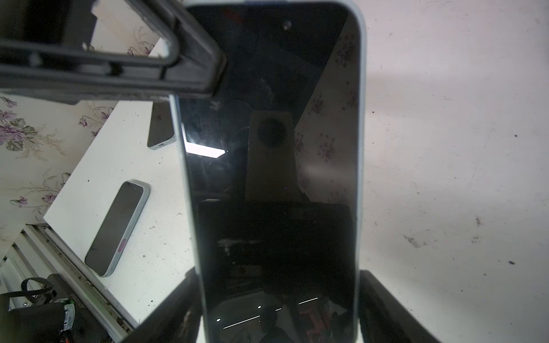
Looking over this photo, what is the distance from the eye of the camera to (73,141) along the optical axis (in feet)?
1.669

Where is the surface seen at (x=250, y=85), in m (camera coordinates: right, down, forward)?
(-0.010, -0.029, 0.071)

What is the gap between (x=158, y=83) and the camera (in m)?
0.063

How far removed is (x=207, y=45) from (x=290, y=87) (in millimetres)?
30

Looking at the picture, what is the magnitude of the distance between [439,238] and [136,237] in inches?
17.05

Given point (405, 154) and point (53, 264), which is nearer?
point (405, 154)

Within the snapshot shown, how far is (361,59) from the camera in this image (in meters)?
0.067

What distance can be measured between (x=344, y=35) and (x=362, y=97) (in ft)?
0.067

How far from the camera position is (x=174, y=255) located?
295 millimetres

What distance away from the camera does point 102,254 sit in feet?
1.085

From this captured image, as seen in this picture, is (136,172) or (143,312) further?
(136,172)

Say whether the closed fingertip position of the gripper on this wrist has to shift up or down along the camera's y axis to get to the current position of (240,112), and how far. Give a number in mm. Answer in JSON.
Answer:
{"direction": "up", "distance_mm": 71}

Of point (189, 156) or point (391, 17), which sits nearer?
point (189, 156)

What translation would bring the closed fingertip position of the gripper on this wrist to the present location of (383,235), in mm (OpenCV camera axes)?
(118, 17, 120)

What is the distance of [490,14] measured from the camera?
0.263m

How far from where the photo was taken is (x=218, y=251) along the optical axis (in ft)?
0.263

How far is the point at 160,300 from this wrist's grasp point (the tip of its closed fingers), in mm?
277

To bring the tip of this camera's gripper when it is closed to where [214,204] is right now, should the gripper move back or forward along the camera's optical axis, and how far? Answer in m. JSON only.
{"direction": "back", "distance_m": 0.017}

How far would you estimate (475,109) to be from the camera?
0.227 m

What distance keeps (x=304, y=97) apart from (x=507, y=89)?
11.96 inches

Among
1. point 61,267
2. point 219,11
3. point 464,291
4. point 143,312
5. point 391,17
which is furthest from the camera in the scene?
point 61,267

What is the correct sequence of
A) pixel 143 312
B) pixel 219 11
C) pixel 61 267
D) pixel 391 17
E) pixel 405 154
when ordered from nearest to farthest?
1. pixel 219 11
2. pixel 405 154
3. pixel 143 312
4. pixel 391 17
5. pixel 61 267

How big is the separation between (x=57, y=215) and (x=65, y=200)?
3.1 cm

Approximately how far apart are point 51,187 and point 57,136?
0.124 metres

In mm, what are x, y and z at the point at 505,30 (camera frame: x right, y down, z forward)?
(293, -169, 248)

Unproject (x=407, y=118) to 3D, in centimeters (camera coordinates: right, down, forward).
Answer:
(16.7, -6.3, 25.0)

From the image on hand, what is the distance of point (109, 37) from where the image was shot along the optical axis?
0.530m
